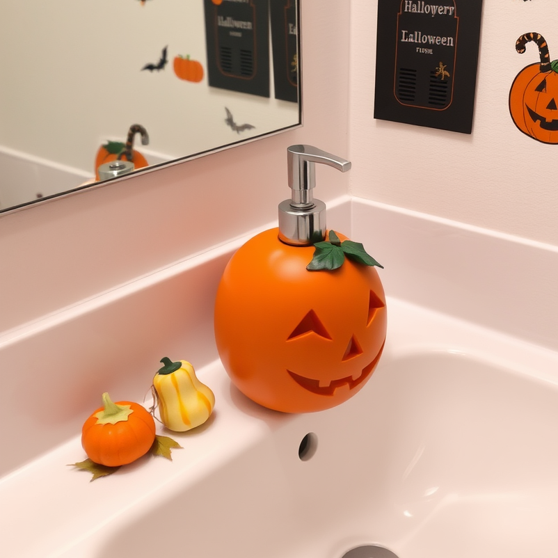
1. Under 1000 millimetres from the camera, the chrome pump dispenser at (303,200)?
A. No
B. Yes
B.
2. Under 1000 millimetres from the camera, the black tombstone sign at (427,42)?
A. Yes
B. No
A.
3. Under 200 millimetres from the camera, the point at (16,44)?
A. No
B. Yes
A.
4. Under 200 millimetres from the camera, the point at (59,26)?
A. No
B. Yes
A.
